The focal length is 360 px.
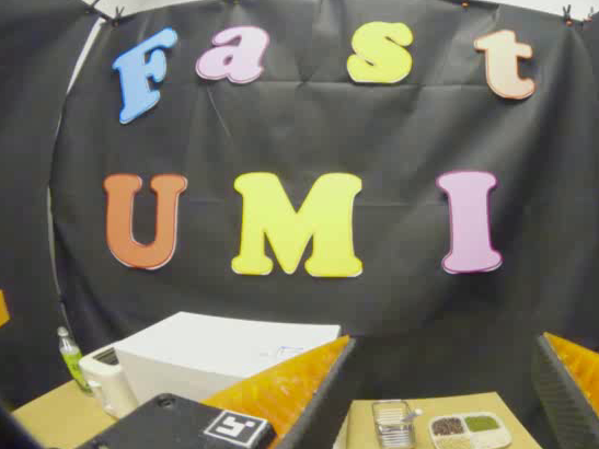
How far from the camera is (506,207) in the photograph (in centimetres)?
80.6

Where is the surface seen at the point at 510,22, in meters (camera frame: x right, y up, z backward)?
(0.610, 0.757, -0.807)

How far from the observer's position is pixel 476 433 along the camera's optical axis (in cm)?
56.5

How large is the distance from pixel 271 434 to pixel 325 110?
3.128 feet

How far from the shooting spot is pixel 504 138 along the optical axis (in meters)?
0.809

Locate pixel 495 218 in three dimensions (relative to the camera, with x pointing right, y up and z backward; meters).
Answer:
(0.509, 0.014, -0.818)

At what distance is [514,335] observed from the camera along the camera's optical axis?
81.2 cm

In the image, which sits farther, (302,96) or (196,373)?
(302,96)

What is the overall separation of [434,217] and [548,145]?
423 mm

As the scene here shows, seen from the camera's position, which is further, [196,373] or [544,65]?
[544,65]

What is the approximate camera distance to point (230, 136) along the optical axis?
3.298 ft

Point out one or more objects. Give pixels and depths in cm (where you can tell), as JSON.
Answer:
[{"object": "microwave", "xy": [216, 356], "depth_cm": 65.0}, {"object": "compartment dish", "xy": [470, 433], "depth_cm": 57.0}, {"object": "small glass container", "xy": [391, 424]}]

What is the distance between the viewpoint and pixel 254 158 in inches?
39.00

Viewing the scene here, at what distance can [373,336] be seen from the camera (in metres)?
0.893

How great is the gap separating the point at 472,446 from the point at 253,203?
86.1 centimetres

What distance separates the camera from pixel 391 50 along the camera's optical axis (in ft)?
2.910

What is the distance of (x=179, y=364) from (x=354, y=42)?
1019 millimetres
